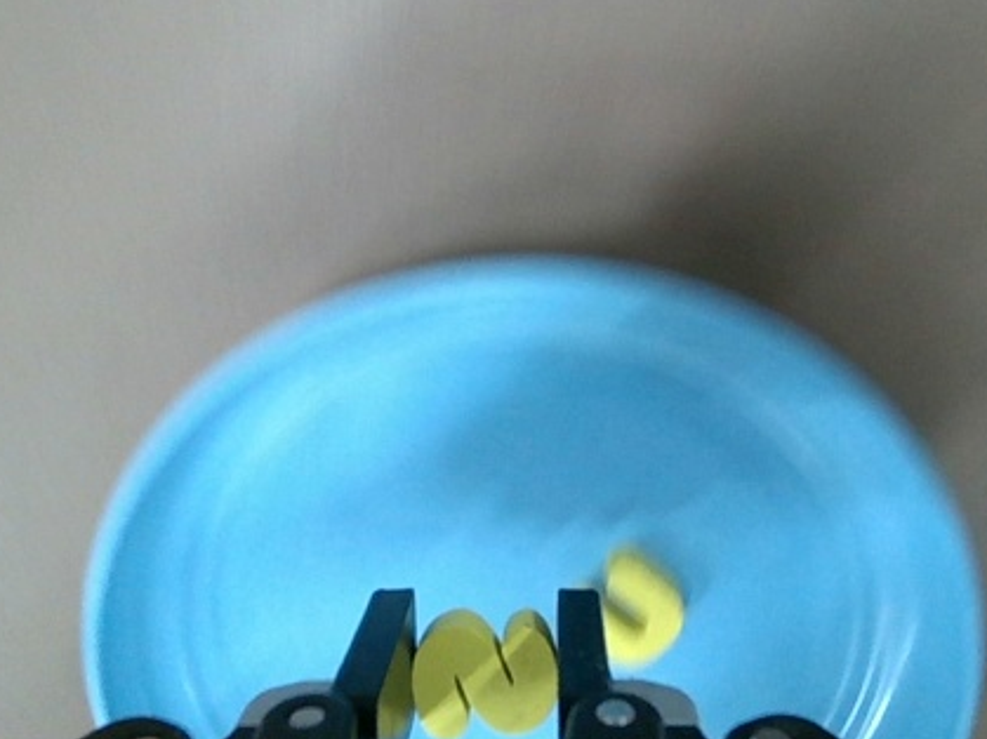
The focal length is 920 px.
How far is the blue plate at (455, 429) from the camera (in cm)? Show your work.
True size ≈ 17.7 cm
Opposite edges: (122, 482), (965, 544)
Size in the image = sqrt((965 - 122)^2 + (544 - 482)^2) = 845 px
Depth = focal length * true size / size in the image = 920 * 17.7 / 845 = 19.3 cm
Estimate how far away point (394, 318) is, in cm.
18.4
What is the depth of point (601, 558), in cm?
21.0
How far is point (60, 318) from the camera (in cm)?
20.1
